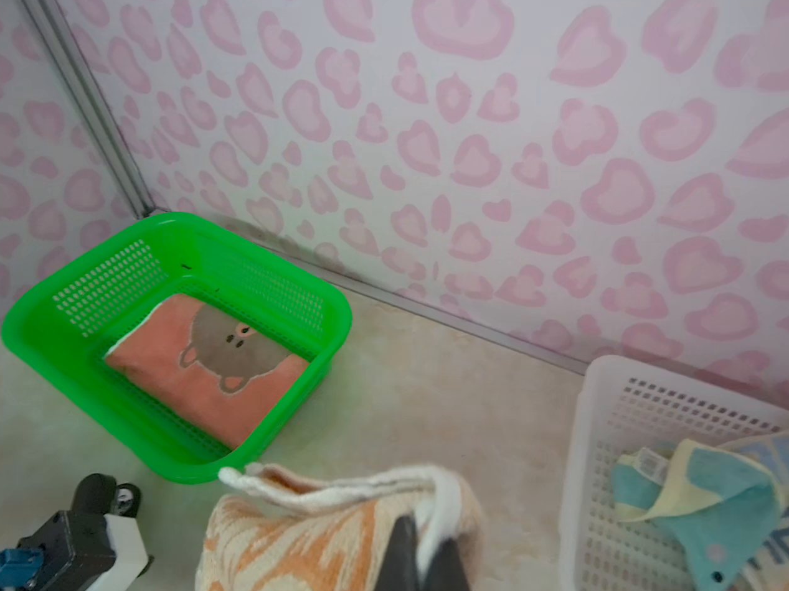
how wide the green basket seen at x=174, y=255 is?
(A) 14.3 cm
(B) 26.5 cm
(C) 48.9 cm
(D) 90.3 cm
B
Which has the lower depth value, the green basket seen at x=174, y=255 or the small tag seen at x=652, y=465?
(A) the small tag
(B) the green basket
A
